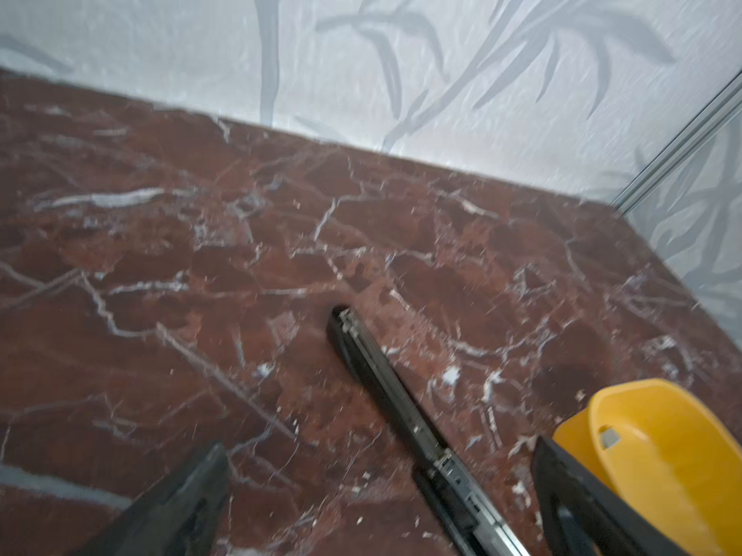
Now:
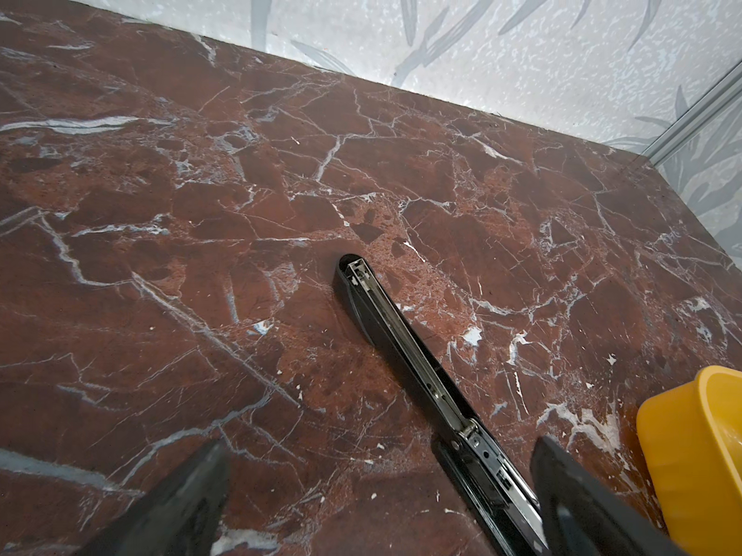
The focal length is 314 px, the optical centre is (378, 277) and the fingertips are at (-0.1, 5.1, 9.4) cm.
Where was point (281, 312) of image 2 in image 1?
[281, 355]
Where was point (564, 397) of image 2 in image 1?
[534, 430]
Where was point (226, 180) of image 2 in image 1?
[236, 241]
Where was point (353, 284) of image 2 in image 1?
[343, 330]
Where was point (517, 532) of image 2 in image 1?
[484, 552]
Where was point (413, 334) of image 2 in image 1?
[396, 374]
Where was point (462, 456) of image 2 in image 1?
[437, 483]
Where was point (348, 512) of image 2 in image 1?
[336, 535]
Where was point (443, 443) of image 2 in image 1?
[422, 472]
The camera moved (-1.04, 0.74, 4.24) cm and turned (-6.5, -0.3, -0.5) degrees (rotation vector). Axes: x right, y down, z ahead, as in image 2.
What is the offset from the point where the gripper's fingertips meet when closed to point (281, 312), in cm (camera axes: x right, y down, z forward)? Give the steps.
Same point in image 1: (281, 355)
Lens distortion: small
With the camera's turn undone = (281, 355) rotated by (6.5, 0.3, 0.5) degrees = (284, 317)
Parallax in y = 317 − 312 = 5 px, too small to triangulate
Depth ≈ 23.1 cm
Right of the camera ≈ -7.2 cm
Down from the camera ≈ 2.4 cm
Offset = (right, down, depth) − fingertips = (-7.2, 2.4, 23.1) − (-0.1, 5.1, 9.4) = (-7.1, -2.7, 13.7) cm
Between the fingers? no
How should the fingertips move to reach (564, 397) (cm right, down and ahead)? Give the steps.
Same point in image 1: (534, 430)
Lens distortion: small
With the camera's turn undone = (534, 430) rotated by (6.5, 0.3, 0.5) degrees = (528, 390)
Parallax in x = 528 − 564 = -36 px
Pixels from centre = 528 − 378 = 150 px
Depth = (focal length × move right − pixels from centre × move ahead) / parallax = (314 × (-1.04) − 150 × 4.24) / (-36) = (-326.56 − 636) / (-36) = -962.56 / (-36) = 26.7 cm
Right of the camera ≈ 15.8 cm
Down from the camera ≈ 9.6 cm
Offset = (right, down, depth) − fingertips = (15.8, 9.6, 26.7) − (-0.1, 5.1, 9.4) = (15.9, 4.5, 17.3) cm
Between the fingers? no
